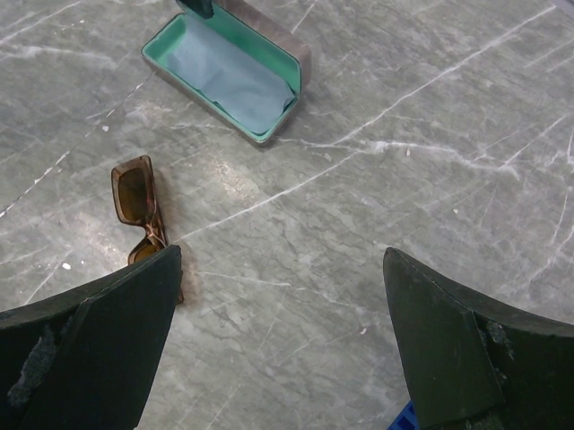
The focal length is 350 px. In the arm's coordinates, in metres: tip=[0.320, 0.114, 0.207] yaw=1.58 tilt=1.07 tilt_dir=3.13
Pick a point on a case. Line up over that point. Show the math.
Case: pixel (238, 21)
Where the gripper would land: (284, 272)
Error right in the image ≈ -0.039 m
Error up in the image ≈ 0.205 m
Image right, in the arm's axes = (cos(yaw), sin(yaw)) = (cos(1.58), sin(1.58)) = (-0.009, 1.000)
Image up, in the arm's axes = (-sin(yaw), cos(yaw)) = (-1.000, -0.009)
Move = error right × image right + error up × image up = -0.039 × (-0.009, 1.000) + 0.205 × (-1.000, -0.009) = (-0.205, -0.041) m
Target = tip + move = (0.320, 0.114) + (-0.205, -0.041) = (0.115, 0.073) m
Length of the move = √((-0.205)² + (-0.041)²) = 0.209 m
Lined up before moving (within 0.02 m)? 0.209 ≥ 0.02, so no
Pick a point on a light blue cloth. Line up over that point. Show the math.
Light blue cloth: pixel (208, 62)
Where the gripper would land: (284, 272)
Error right in the image ≈ -0.080 m
Error up in the image ≈ 0.219 m
Image right, in the arm's axes = (cos(yaw), sin(yaw)) = (cos(1.58), sin(1.58)) = (-0.009, 1.000)
Image up, in the arm's axes = (-sin(yaw), cos(yaw)) = (-1.000, -0.009)
Move = error right × image right + error up × image up = -0.080 × (-0.009, 1.000) + 0.219 × (-1.000, -0.009) = (-0.218, -0.082) m
Target = tip + move = (0.320, 0.114) + (-0.218, -0.082) = (0.102, 0.032) m
Length of the move = √((-0.218)² + (-0.082)²) = 0.233 m
Lined up before moving (within 0.02 m)? 0.233 ≥ 0.02, so no
